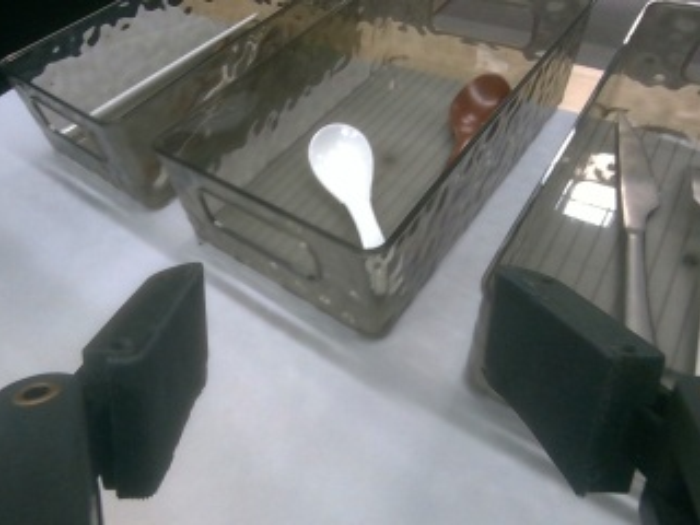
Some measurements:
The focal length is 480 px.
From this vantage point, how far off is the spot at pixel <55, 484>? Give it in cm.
4.5 centimetres
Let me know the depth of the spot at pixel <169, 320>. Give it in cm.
7.4 centimetres
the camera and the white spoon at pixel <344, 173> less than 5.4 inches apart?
nope
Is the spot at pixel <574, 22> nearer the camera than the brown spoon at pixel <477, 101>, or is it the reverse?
the spot at pixel <574, 22>
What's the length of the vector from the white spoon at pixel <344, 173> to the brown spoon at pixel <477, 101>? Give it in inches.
4.4 inches
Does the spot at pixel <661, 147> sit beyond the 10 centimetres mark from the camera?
yep
